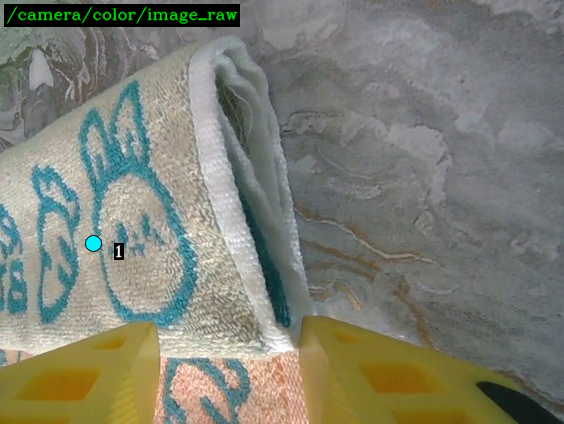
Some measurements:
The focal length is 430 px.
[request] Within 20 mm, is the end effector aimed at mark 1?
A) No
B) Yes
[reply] A)
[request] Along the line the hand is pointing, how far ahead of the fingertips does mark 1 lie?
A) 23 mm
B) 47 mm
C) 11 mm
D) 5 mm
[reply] B)
